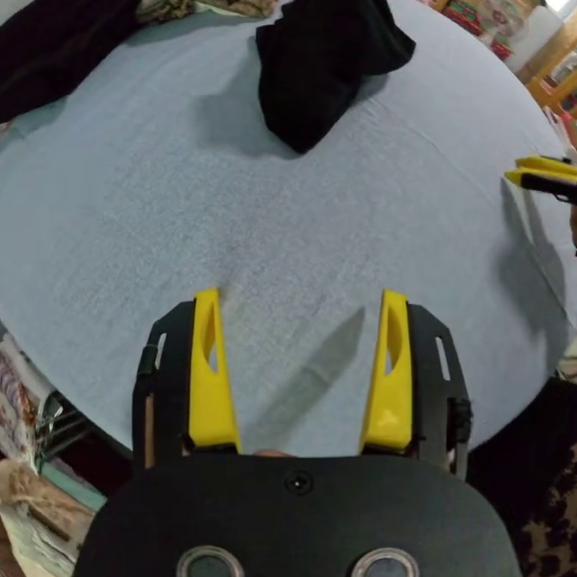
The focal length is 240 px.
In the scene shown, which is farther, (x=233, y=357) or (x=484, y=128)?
(x=484, y=128)

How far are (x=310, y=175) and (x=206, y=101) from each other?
0.159m

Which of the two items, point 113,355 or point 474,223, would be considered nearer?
point 113,355

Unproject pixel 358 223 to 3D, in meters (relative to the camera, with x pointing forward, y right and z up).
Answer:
(0.212, 0.064, 0.060)

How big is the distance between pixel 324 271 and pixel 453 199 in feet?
0.617

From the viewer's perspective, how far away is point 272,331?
190 millimetres

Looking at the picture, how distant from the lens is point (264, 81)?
0.205m

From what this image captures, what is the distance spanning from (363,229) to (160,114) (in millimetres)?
263

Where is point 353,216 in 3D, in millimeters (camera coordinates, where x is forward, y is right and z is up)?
(213, 60, 67)

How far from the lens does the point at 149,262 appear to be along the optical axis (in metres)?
0.190

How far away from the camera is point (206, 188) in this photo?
0.205 m

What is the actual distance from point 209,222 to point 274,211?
58 millimetres

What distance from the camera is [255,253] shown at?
7.82 inches

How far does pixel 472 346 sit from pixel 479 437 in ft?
0.375

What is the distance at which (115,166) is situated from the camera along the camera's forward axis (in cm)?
20.1

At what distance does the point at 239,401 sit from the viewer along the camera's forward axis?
179 millimetres

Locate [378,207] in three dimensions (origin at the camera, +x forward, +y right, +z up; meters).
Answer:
(0.217, 0.087, 0.079)

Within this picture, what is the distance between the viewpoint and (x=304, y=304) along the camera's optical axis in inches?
7.71

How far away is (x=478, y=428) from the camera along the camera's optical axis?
0.192 metres

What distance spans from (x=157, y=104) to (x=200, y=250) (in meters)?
0.210
